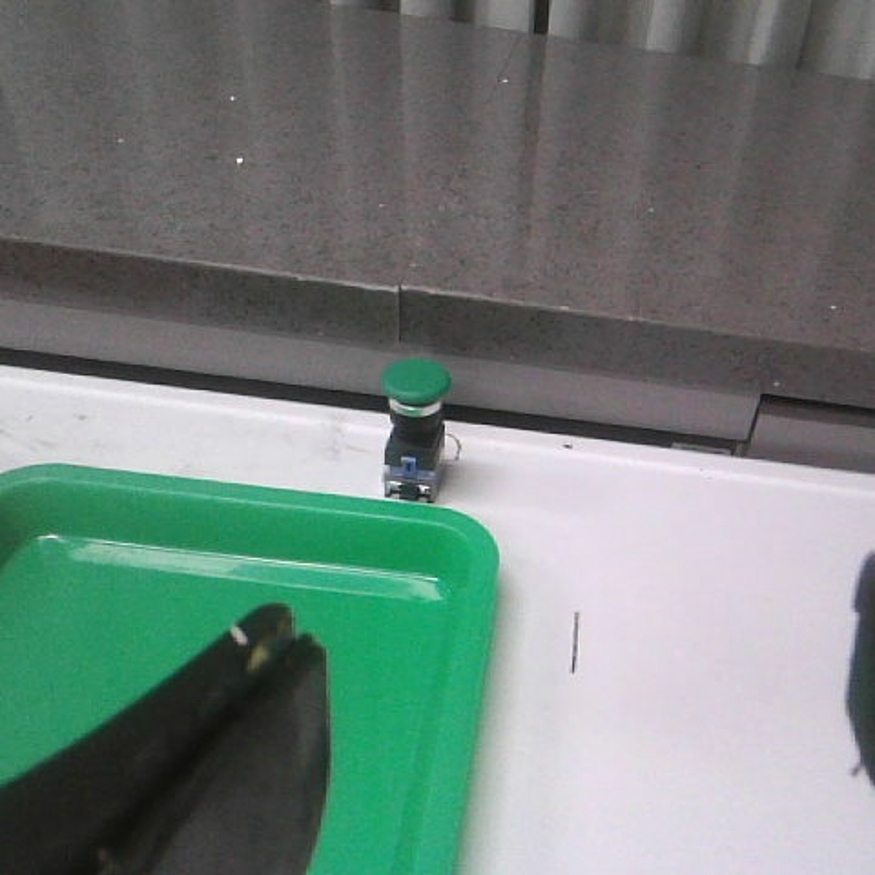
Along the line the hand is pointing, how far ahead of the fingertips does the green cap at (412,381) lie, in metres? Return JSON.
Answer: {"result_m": 0.360}
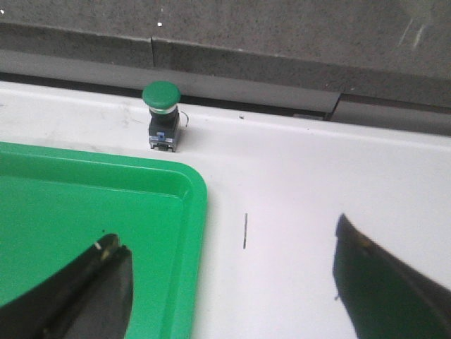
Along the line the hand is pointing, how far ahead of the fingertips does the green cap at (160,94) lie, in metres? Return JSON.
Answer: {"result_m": 0.252}
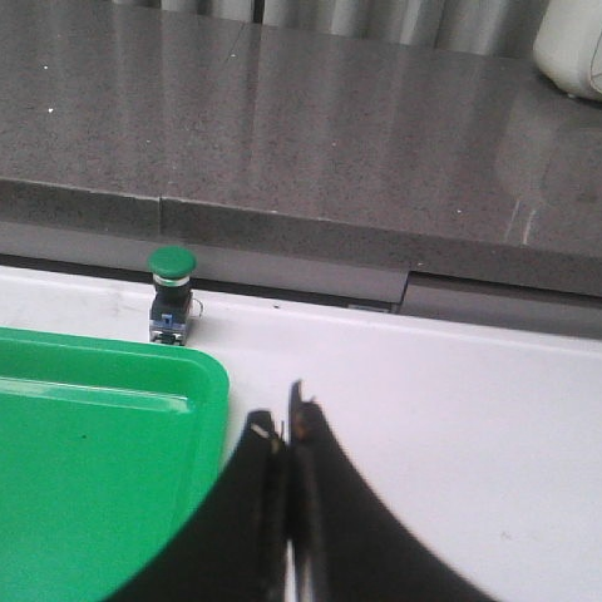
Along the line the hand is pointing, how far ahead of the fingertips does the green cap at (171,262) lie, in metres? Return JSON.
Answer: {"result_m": 0.360}
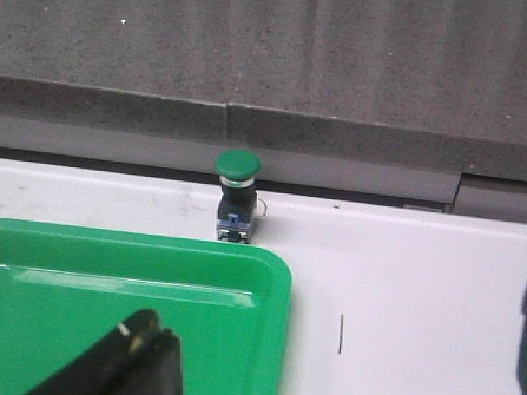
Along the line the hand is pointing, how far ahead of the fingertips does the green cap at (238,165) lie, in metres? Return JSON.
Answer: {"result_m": 0.359}
